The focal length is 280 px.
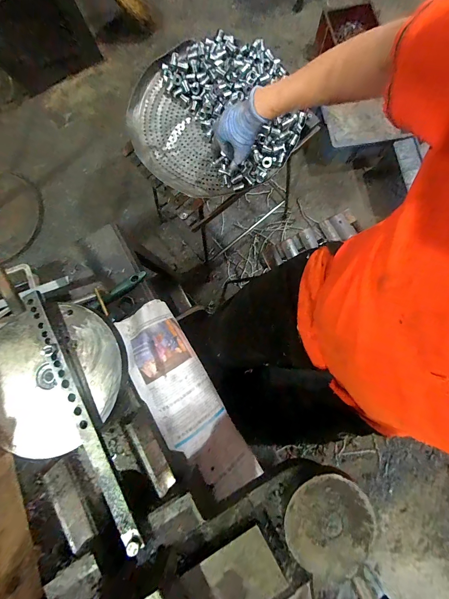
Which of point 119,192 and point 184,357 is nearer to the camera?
point 184,357

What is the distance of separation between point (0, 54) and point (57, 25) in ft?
0.998

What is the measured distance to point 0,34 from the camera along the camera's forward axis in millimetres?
1145

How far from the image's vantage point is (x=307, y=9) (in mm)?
1345

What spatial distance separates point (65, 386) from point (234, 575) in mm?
294

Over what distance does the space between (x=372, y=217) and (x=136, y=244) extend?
3.718 feet

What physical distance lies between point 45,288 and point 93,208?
1069 millimetres

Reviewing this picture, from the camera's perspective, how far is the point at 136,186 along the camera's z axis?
1407 mm

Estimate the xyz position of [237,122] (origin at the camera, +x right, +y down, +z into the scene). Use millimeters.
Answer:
(22, -309, 439)

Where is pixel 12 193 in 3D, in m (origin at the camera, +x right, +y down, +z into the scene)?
(-1.031, -0.530, 1.308)

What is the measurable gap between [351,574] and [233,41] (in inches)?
36.49

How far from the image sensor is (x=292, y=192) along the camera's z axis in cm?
127.6

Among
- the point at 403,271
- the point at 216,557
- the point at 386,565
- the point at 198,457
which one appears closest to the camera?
the point at 403,271

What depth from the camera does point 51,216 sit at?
1343 mm

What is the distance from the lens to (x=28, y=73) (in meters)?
1.290

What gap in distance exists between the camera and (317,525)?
0.337m

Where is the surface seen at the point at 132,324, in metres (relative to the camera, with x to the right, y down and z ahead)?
(-0.166, 0.039, 0.511)

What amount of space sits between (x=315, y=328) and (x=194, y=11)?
2011 mm

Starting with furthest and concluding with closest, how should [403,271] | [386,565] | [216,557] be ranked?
[386,565] > [216,557] > [403,271]

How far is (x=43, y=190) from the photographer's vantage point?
1.339m

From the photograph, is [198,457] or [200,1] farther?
[200,1]

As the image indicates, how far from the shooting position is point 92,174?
1340 millimetres
